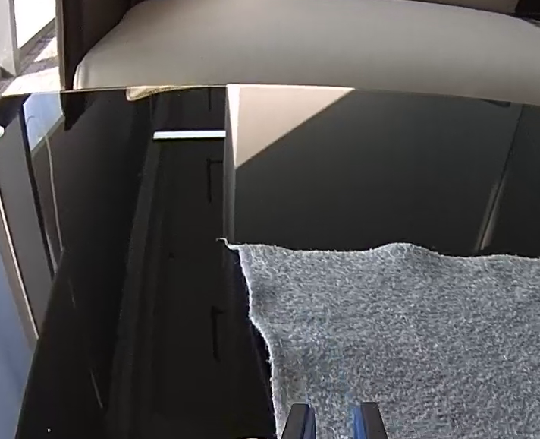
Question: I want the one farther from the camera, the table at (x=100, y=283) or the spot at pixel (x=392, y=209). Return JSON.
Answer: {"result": "spot at pixel (x=392, y=209)"}

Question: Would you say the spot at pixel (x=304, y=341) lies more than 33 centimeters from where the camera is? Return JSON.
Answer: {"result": false}

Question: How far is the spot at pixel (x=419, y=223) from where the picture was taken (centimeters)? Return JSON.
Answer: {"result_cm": 31.5}

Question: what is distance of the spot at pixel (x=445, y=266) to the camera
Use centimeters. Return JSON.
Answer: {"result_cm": 26.9}

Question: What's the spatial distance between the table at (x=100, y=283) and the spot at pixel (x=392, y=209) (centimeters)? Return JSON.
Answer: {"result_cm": 16.9}

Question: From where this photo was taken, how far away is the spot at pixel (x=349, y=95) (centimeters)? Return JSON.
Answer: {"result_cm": 47.7}

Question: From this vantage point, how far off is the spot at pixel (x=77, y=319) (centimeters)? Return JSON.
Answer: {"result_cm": 24.6}

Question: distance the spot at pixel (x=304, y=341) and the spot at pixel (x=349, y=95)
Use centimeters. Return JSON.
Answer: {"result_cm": 30.5}

